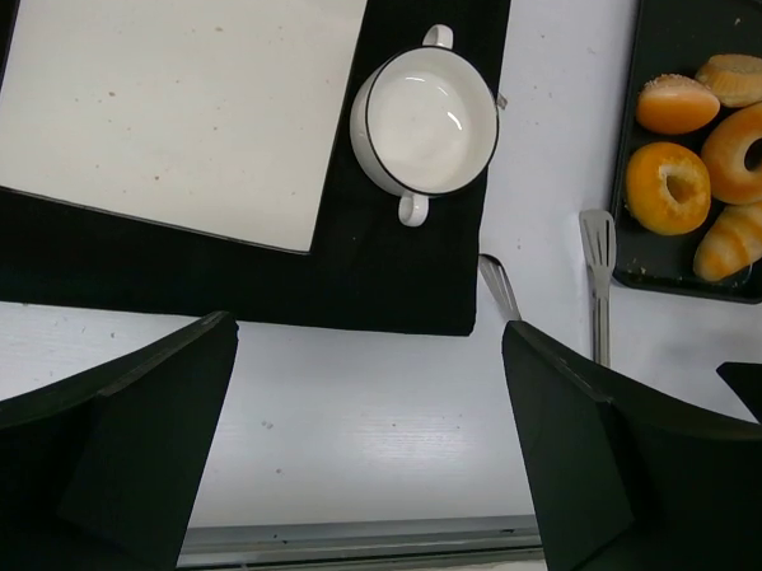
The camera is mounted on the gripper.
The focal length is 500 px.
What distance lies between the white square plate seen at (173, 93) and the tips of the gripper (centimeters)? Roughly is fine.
28 centimeters away.

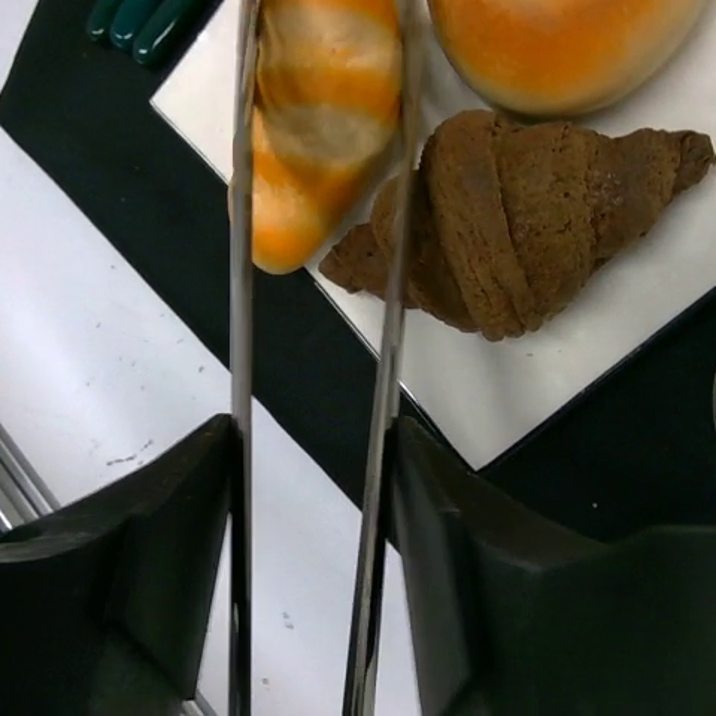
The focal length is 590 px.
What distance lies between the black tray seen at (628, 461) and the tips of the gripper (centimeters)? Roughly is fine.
12 centimeters away.

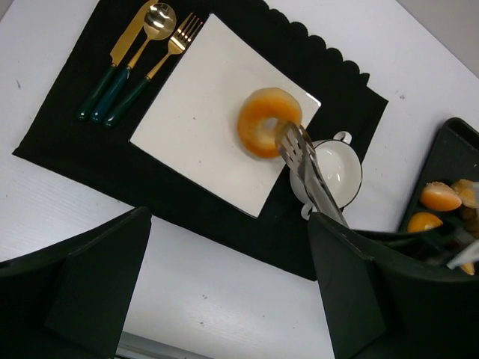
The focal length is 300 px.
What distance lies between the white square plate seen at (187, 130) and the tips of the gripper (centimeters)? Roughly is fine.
28 centimeters away.

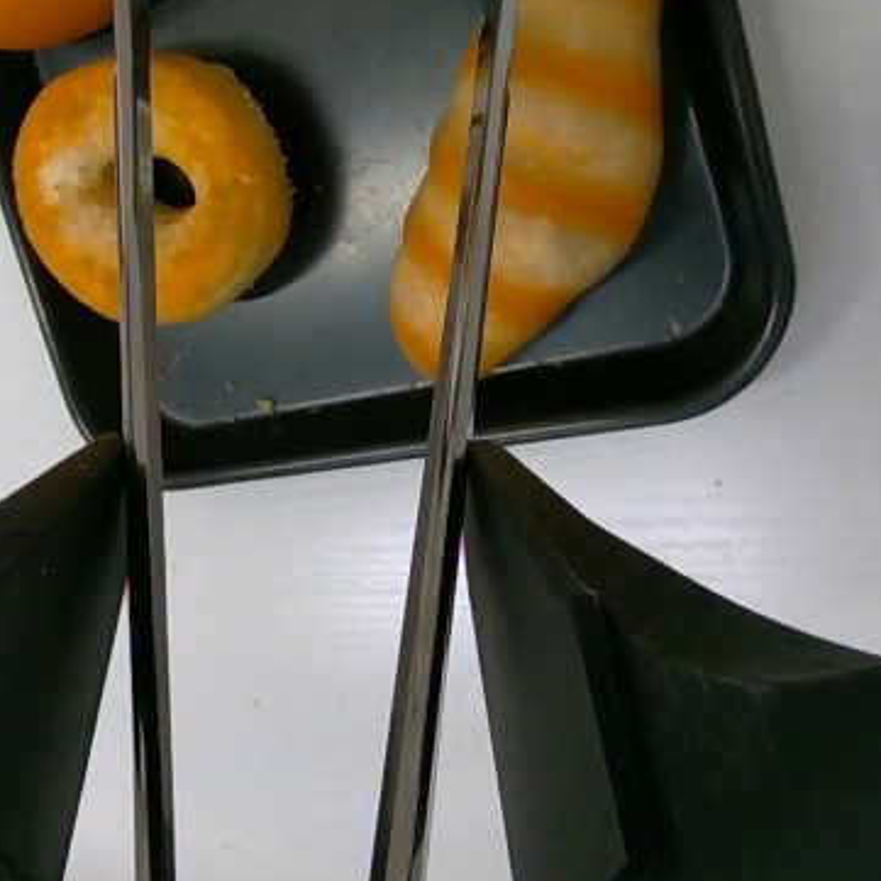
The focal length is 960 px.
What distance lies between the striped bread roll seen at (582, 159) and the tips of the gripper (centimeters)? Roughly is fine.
13 centimeters away.

